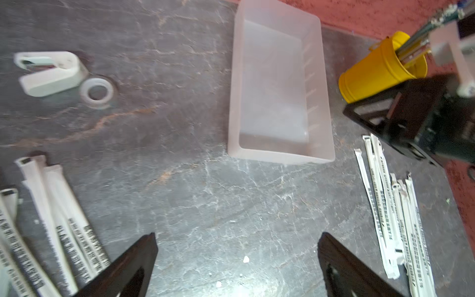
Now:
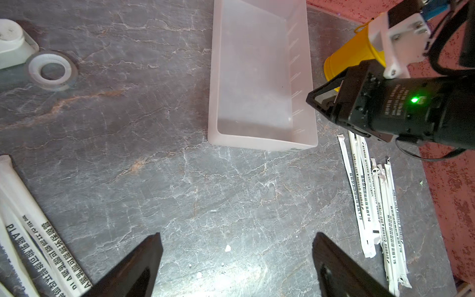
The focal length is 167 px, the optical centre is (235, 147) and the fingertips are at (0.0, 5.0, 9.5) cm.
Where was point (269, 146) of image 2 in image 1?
[286, 159]
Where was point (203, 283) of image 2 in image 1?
[222, 292]
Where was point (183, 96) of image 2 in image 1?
[206, 112]
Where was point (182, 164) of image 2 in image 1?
[204, 175]
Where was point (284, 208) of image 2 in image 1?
[301, 221]
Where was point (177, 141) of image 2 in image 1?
[199, 154]
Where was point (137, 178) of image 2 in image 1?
[164, 187]
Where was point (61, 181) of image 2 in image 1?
[100, 189]
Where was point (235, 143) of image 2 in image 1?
[254, 156]
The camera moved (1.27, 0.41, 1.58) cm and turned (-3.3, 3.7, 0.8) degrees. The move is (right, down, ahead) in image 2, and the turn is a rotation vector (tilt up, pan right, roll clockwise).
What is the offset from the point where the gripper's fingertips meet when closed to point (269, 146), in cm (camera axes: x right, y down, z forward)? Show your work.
Same point in image 1: (286, 159)
Lens distortion: small
With the camera's turn undone = (286, 159) rotated by (3.3, -3.7, -0.8) degrees = (274, 149)
Parallax in x = 274 - 269 = 5 px, too small to triangulate
Depth by eye ≈ 27.3 cm
Right of the camera = (x - centre x) × depth / focal length = (269 - 235) × 27.3 / 167 = 5.6 cm
Down from the camera = (y - centre y) × depth / focal length = (146 - 147) × 27.3 / 167 = -0.2 cm
From the fingertips = (right, down, depth) - fingertips = (5.6, -0.2, 27.3) - (0.0, 5.0, 9.5) = (5.6, -5.2, 17.8) cm
Is that point where the fingertips would close? no
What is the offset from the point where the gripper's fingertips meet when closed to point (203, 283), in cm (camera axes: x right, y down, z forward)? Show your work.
Same point in image 1: (222, 292)
Lens distortion: small
With the camera's turn undone = (222, 292) rotated by (3.3, -3.7, -0.8) degrees = (214, 277)
Parallax in x = 214 - 203 = 11 px
Pixels from centre = 214 - 235 = -21 px
Depth = (focal length × move right - pixels from centre × move ahead) / parallax = (167 × 1.27 - (-21) × 1.58) / 11 = (212.09 - (-33.18)) / 11 = 245.27 / 11 = 22.3 cm
Right of the camera ≈ -4.3 cm
Down from the camera ≈ 17.1 cm
From the fingertips = (right, down, depth) - fingertips = (-4.3, 17.1, 22.3) - (0.0, 5.0, 9.5) = (-4.3, 12.1, 12.8) cm
Is that point where the fingertips would close? no
